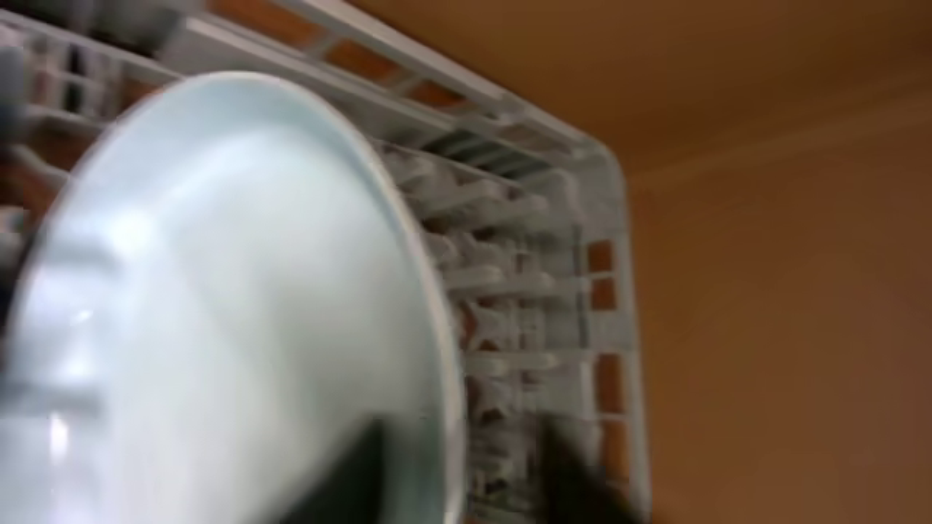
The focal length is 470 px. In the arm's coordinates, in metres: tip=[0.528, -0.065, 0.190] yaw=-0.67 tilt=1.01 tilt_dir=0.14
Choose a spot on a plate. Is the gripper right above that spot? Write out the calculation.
Plate: pixel (219, 291)
Going straight down, the gripper lands at: (287, 412)
Error right in the picture ≈ -0.013 m
Error up in the picture ≈ 0.038 m
Picture right, in the arm's axes = (cos(yaw), sin(yaw)) = (cos(-0.67), sin(-0.67)) = (0.784, -0.621)
Picture up, in the arm's axes = (-sin(yaw), cos(yaw)) = (0.621, 0.784)
Move = error right × picture right + error up × picture up = -0.013 × (0.784, -0.621) + 0.038 × (0.621, 0.784) = (0.013, 0.038) m
Goal = tip + move = (0.528, -0.065) + (0.013, 0.038) = (0.541, -0.027) m
Length of the move = √(0.013² + 0.038²) = 0.040 m
Lined up (within 0.02 m)? 0.040 ≥ 0.02, so no
